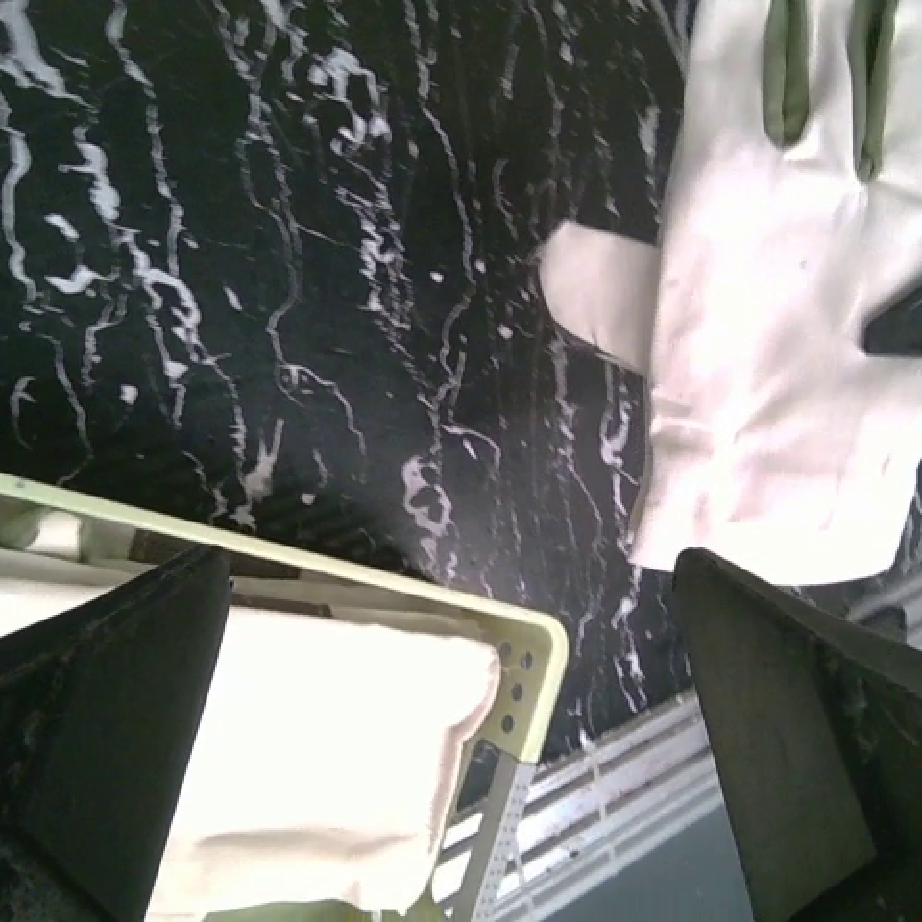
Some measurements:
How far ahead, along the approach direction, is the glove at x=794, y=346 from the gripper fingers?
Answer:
14.5 cm
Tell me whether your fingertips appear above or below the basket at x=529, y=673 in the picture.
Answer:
Above
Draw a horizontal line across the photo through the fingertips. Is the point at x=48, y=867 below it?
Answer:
Yes
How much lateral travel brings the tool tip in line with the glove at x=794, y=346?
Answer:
Right: 13.3 cm
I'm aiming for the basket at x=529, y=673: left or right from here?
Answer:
Right
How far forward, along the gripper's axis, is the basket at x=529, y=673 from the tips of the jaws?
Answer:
6.5 cm
